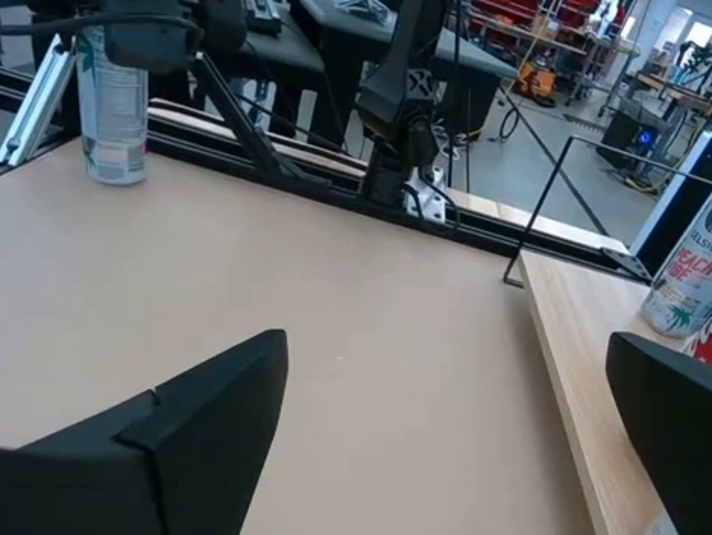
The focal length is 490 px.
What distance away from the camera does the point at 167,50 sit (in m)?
0.381

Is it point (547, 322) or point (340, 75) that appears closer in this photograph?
point (547, 322)

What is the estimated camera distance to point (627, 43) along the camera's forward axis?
3.990m

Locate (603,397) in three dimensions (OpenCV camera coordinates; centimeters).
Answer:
(19.4, 10.2, 36.7)

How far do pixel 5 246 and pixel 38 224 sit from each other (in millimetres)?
41

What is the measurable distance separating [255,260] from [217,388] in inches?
16.37

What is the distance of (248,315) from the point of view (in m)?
0.418

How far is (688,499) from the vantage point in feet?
0.247

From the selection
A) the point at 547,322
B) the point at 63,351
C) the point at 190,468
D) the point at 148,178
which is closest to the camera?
the point at 190,468

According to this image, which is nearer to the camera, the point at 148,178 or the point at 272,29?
the point at 148,178

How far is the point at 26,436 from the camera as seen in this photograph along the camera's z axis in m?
0.289

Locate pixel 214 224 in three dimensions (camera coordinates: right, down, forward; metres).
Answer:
(-0.143, -0.044, 0.523)

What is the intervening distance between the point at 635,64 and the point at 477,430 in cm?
471.2

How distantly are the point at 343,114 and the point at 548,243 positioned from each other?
0.588m

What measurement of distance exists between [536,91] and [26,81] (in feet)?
14.536

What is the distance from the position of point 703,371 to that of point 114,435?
0.090 m

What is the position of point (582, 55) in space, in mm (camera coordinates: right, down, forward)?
(1984, -1858, 4115)

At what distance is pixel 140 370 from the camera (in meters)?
0.345

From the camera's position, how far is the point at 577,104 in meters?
4.270

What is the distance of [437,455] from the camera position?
1.121ft

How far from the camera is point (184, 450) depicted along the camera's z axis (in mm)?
68

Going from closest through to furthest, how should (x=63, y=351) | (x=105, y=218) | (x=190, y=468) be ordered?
(x=190, y=468)
(x=63, y=351)
(x=105, y=218)
